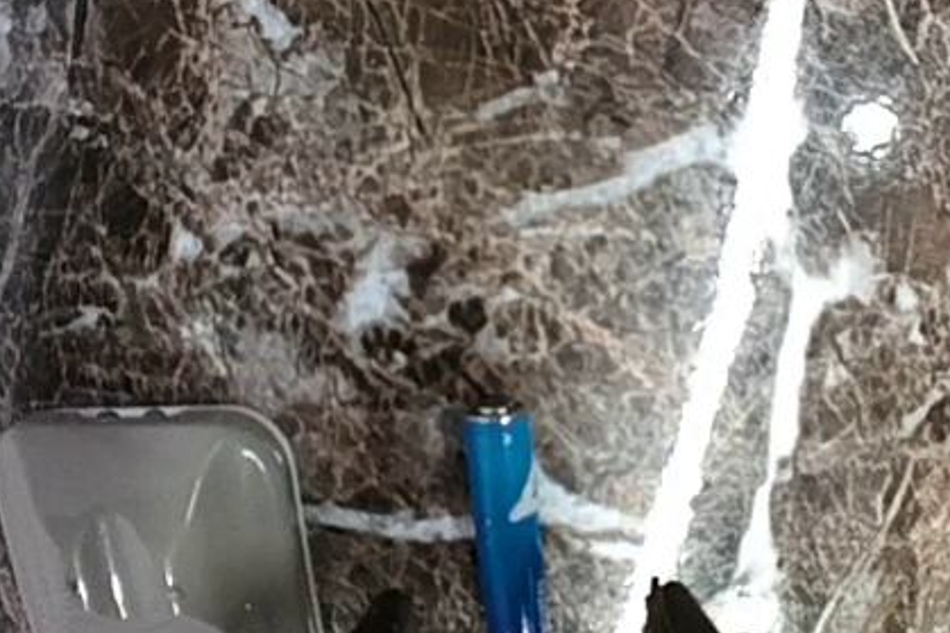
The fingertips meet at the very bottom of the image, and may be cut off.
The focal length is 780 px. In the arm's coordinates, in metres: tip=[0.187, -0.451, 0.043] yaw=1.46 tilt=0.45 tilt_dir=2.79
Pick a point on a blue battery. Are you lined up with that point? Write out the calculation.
Blue battery: pixel (497, 429)
Spot straight below the gripper: (519, 563)
Offset right in the picture ≈ -0.003 m
Offset up in the picture ≈ 0.022 m
Picture right, in the arm's axes = (cos(yaw), sin(yaw)) = (cos(1.46), sin(1.46)) = (0.111, 0.994)
Picture up, in the arm's axes = (-sin(yaw), cos(yaw)) = (-0.994, 0.111)
Move = offset right × picture right + offset up × picture up = -0.003 × (0.111, 0.994) + 0.022 × (-0.994, 0.111) = (-0.022, -0.001) m
Goal = tip + move = (0.187, -0.451) + (-0.022, -0.001) = (0.165, -0.452) m
Length of the move = √((-0.022)² + (-0.001)²) = 0.022 m
Lined up (within 0.02 m)? 0.022 ≥ 0.02, so no
